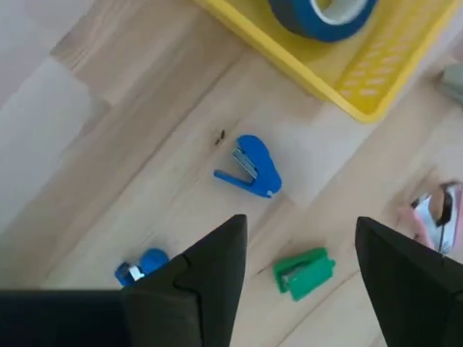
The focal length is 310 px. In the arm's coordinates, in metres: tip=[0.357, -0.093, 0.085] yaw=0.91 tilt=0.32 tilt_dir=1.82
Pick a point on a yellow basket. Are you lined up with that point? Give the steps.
Yellow basket: at (354, 71)
Where the gripper would land: (263, 191)
Gap right in the picture ~ 0.057 m
Gap up in the picture ~ 0.073 m
Picture right, in the arm's axes = (cos(yaw), sin(yaw)) = (cos(0.91), sin(0.91)) = (0.614, 0.790)
Picture up, in the arm's axes = (-sin(yaw), cos(yaw)) = (-0.790, 0.614)
Move = gap right * picture right + gap up * picture up = 0.057 * (0.614, 0.790) + 0.073 * (-0.790, 0.614) = (-0.023, 0.090) m
Target = tip + move = (0.357, -0.093) + (-0.023, 0.090) = (0.334, -0.003) m
Distance to move = sqrt((-0.023)**2 + 0.090**2) = 0.093 m
Lined up (within 0.02 m)? 0.093 >= 0.02, so no
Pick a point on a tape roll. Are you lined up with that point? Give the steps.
Tape roll: at (326, 24)
Where the gripper would land: (263, 191)
Gap right in the picture ~ 0.030 m
Gap up in the picture ~ 0.092 m
Picture right, in the arm's axes = (cos(yaw), sin(yaw)) = (cos(0.91), sin(0.91)) = (0.614, 0.790)
Picture up, in the arm's axes = (-sin(yaw), cos(yaw)) = (-0.790, 0.614)
Move = gap right * picture right + gap up * picture up = 0.030 * (0.614, 0.790) + 0.092 * (-0.790, 0.614) = (-0.054, 0.080) m
Target = tip + move = (0.357, -0.093) + (-0.054, 0.080) = (0.303, -0.013) m
Distance to move = sqrt((-0.054)**2 + 0.080**2) = 0.097 m
Lined up (within 0.02 m)? 0.097 >= 0.02, so no
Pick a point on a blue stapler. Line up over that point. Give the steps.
Blue stapler: at (251, 154)
Where the gripper would land: (263, 191)
Gap right in the picture ~ -0.007 m
Gap up in the picture ~ 0.022 m
Picture right, in the arm's axes = (cos(yaw), sin(yaw)) = (cos(0.91), sin(0.91)) = (0.614, 0.790)
Picture up, in the arm's axes = (-sin(yaw), cos(yaw)) = (-0.790, 0.614)
Move = gap right * picture right + gap up * picture up = -0.007 * (0.614, 0.790) + 0.022 * (-0.790, 0.614) = (-0.022, 0.008) m
Target = tip + move = (0.357, -0.093) + (-0.022, 0.008) = (0.335, -0.085) m
Distance to move = sqrt((-0.022)**2 + 0.008**2) = 0.023 m
Lined up to begin with (within 0.02 m)? 0.023 >= 0.02, so no
